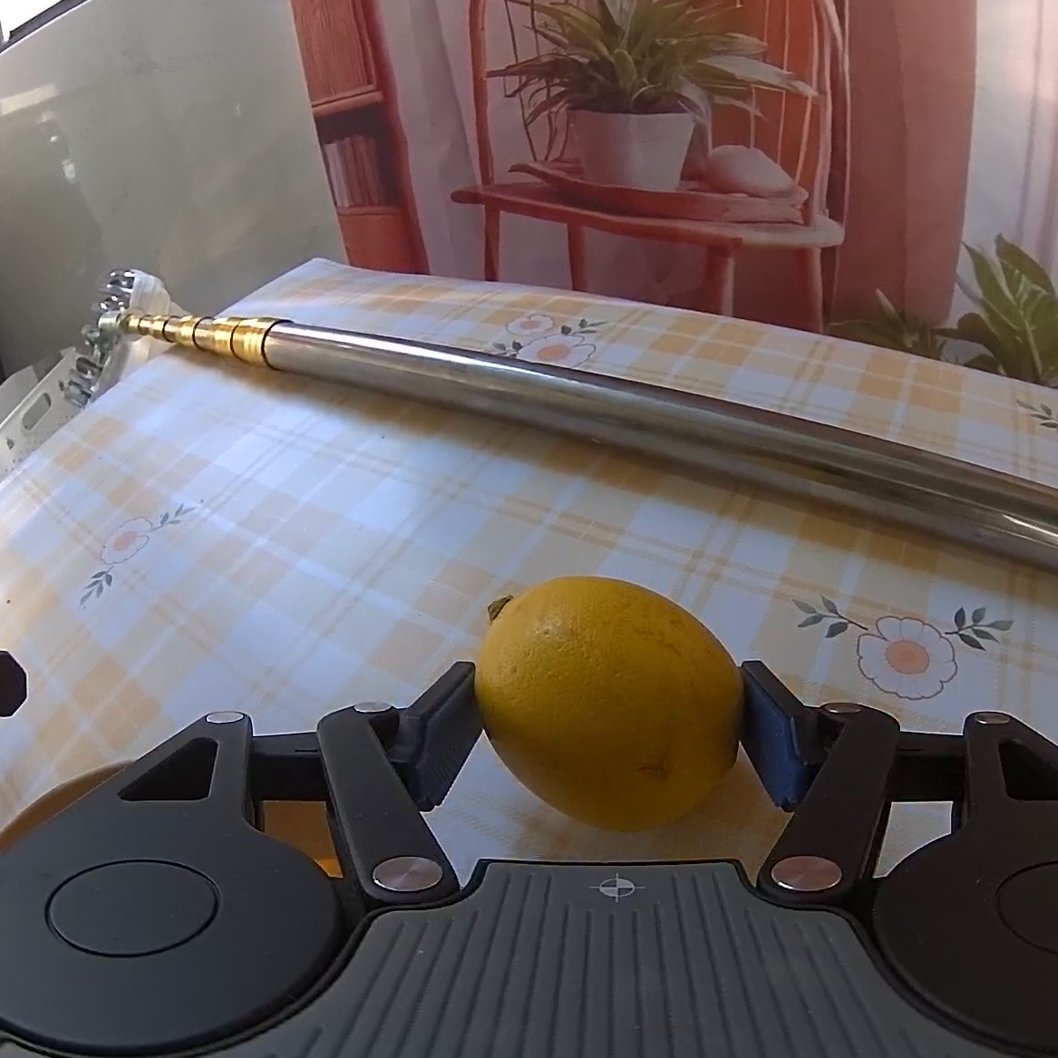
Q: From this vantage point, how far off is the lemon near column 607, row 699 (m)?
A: around 0.112 m
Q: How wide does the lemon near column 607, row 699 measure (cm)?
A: around 5.1 cm
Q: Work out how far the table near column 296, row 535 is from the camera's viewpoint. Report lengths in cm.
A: around 24.8 cm
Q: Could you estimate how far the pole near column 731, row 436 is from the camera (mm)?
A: around 233 mm
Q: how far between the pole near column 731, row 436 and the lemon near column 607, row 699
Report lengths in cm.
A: around 14.2 cm
